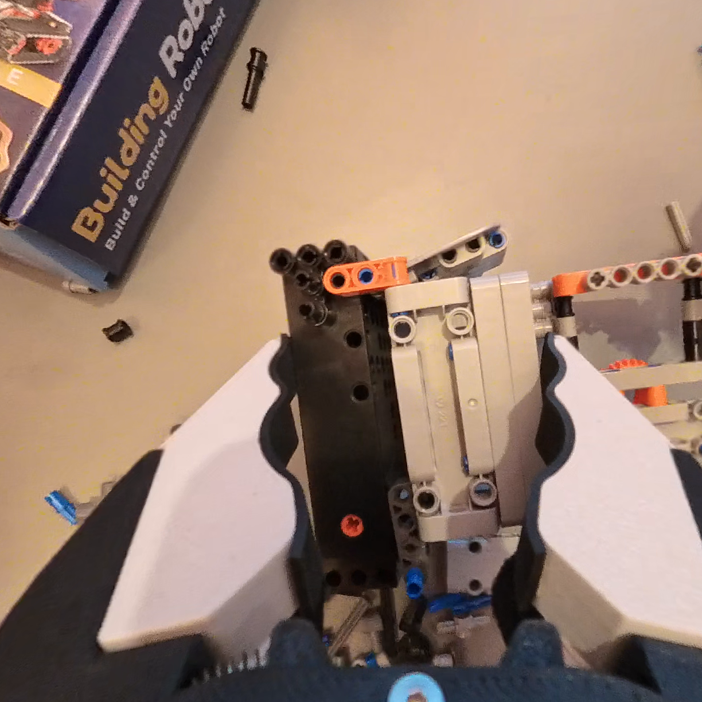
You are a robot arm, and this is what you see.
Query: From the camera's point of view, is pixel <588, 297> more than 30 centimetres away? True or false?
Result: False
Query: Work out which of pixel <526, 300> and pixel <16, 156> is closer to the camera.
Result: Pixel <526, 300>, it seems.
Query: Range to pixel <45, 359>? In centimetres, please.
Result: The camera is 21.4 centimetres from pixel <45, 359>.
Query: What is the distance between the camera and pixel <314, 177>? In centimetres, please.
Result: The camera is 21.8 centimetres from pixel <314, 177>.
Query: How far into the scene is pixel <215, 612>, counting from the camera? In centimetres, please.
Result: I'd say 6.3 centimetres.
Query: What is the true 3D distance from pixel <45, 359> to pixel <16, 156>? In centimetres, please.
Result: I'd say 8.7 centimetres.
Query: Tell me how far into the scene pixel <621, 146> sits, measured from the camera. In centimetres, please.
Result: Around 21.1 centimetres.
